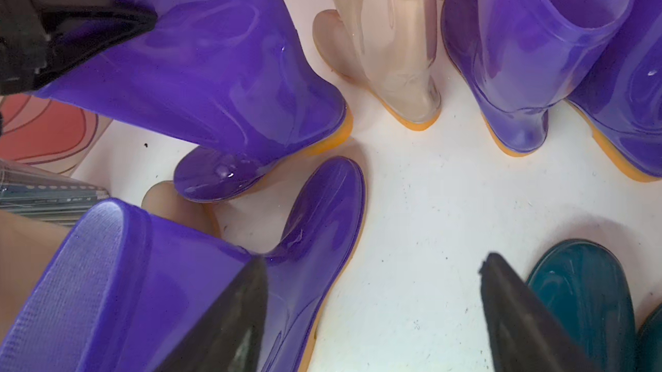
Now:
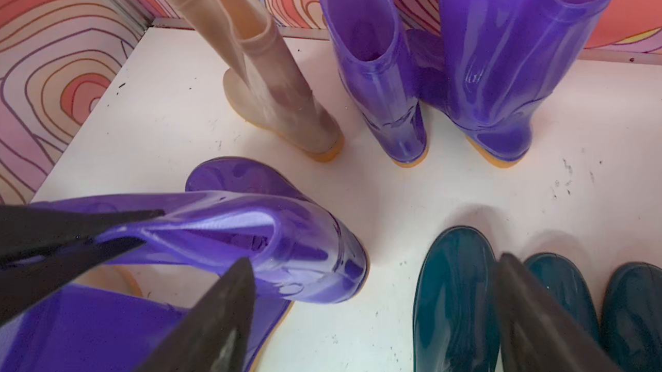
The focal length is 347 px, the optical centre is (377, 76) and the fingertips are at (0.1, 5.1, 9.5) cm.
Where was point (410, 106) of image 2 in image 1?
[567, 91]
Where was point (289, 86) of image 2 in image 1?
[419, 43]
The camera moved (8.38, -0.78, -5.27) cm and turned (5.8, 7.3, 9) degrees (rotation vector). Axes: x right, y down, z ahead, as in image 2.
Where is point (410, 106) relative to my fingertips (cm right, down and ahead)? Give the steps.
Same point in image 1: (567, 91)
Lens distortion: small
Without the rotation = (567, 91) rotated by (-5.8, -7.3, -9) degrees = (517, 99)
Disparity in x = 517 - 410 = 107 px
Pixels from centre = 517 - 377 = 140 px
Depth = (focal length * move right - pixels from centre * move ahead) / disparity = (347 * 8.38 - 140 * (-5.27)) / 107 = (2907.86 - (-737.8)) / 107 = 3645.66 / 107 = 34.1 cm
Right of the camera: about 3.3 cm
Down from the camera: about 2.7 cm
From the fingertips = (right, down, depth) - fingertips = (3.3, 2.7, 34.1) - (0.1, 5.1, 9.5) = (3.2, -2.4, 24.6) cm
If I closed now, would that point be between the fingertips? no
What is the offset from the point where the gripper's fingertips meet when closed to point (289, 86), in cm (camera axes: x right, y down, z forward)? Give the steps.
Same point in image 1: (419, 43)
Lens distortion: small
Without the rotation = (419, 43) rotated by (-5.8, -7.3, -9) degrees = (372, 76)
Disparity in x = 372 - 289 = 83 px
Pixels from centre = 372 - 377 = -5 px
Depth = (focal length * move right - pixels from centre * move ahead) / disparity = (347 * 8.38 - (-5) * (-5.27)) / 83 = (2907.86 - 26.35) / 83 = 2881.51 / 83 = 34.7 cm
Right of the camera = (x - centre x) * depth / focal length = (289 - 377) * 34.7 / 347 = -8.8 cm
Down from the camera = (y - centre y) * depth / focal length = (86 - 76) * 34.7 / 347 = 1.0 cm
From the fingertips = (right, down, depth) - fingertips = (-8.8, 1.0, 34.7) - (0.1, 5.1, 9.5) = (-8.9, -4.1, 25.2) cm
If I closed now, would that point be between the fingertips? no
